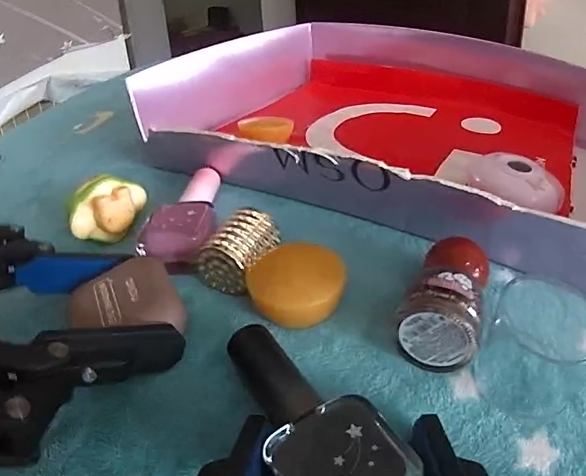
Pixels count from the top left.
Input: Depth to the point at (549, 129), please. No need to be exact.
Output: 12 in
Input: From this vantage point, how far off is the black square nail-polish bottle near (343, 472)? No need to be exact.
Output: 4 in
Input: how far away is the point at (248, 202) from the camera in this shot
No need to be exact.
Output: 9 in
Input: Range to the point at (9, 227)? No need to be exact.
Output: 7 in
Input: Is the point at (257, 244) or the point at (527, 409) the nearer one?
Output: The point at (527, 409)
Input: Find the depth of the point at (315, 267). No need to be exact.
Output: 6 in
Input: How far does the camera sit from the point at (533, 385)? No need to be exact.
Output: 5 in
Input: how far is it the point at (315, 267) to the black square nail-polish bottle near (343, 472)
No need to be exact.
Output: 3 in
